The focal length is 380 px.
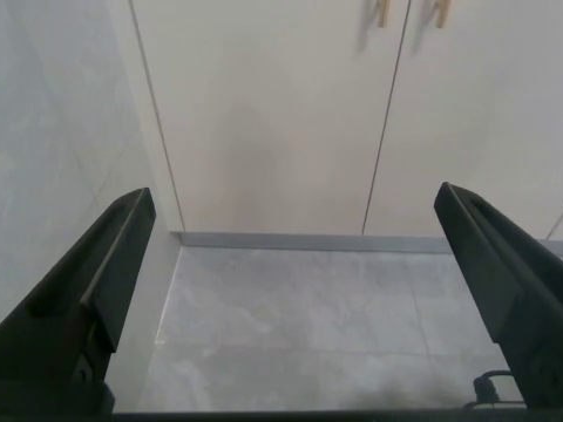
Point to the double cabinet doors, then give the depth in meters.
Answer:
[282,106], 0.647 meters

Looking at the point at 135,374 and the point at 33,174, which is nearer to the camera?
the point at 33,174

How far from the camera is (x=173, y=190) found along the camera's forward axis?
77.5 centimetres

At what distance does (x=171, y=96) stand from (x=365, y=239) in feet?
1.793

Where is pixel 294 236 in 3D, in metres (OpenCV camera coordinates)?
(0.030, 0.060, 0.924)

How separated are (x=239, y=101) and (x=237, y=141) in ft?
0.259

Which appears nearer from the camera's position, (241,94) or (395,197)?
(241,94)

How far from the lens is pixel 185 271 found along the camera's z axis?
0.895 meters

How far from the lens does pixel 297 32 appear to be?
566mm

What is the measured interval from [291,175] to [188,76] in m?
0.261

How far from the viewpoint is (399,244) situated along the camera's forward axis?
0.936 metres

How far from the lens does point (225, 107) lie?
2.133 ft

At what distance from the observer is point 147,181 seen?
2.348 ft

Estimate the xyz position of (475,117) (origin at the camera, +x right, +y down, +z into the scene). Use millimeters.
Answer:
(327, -158, 656)

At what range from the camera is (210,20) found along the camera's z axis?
55.6 centimetres

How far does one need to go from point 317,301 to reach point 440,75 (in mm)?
508

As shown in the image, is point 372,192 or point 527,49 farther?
point 372,192

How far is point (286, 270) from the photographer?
0.903 meters
